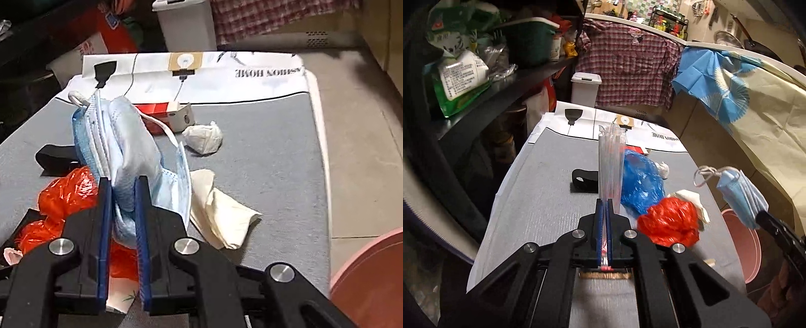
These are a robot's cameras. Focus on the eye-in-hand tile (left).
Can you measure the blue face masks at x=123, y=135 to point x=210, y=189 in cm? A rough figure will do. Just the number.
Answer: 13
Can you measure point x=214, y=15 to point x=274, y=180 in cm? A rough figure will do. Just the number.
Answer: 105
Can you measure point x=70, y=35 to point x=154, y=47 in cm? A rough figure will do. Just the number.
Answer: 48
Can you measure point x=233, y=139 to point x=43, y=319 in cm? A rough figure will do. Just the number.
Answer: 33
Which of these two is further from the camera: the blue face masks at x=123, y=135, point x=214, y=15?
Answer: point x=214, y=15
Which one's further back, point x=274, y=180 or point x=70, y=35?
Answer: point x=70, y=35
